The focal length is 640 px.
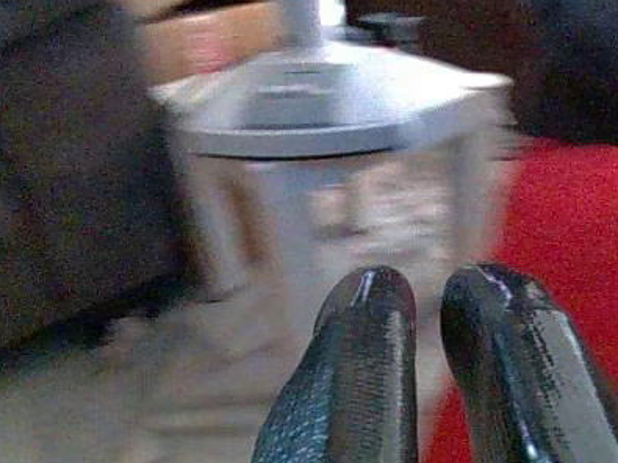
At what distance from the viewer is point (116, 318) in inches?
35.99

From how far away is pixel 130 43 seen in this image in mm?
810

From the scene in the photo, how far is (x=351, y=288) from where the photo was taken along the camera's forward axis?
0.300ft

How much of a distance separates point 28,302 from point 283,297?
0.342 meters

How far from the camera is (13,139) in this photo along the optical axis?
31.04 inches

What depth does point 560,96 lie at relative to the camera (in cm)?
41.0

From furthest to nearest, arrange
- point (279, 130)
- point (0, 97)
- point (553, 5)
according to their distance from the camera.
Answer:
point (0, 97)
point (279, 130)
point (553, 5)

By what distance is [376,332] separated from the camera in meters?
0.075

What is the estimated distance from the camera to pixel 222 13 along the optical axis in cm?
91.2

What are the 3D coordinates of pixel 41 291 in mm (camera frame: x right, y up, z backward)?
(-336, -77, -846)

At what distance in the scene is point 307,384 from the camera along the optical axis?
6.7 cm

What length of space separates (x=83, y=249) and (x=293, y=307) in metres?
0.302

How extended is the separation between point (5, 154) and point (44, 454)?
36.3 cm

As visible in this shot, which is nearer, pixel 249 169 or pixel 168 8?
pixel 249 169

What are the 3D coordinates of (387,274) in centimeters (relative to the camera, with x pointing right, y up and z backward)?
(1.2, -0.7, -9.6)

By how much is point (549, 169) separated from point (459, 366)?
0.331 m

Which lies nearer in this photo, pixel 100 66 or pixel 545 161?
pixel 545 161

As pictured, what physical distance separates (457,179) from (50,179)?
0.502 m

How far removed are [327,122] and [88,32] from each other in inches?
13.99

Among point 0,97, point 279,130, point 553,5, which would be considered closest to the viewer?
point 553,5

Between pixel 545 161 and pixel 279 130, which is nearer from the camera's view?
pixel 545 161

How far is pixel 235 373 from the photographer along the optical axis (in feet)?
2.780

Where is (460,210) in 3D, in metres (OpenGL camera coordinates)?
(0.199, 0.028, -0.815)
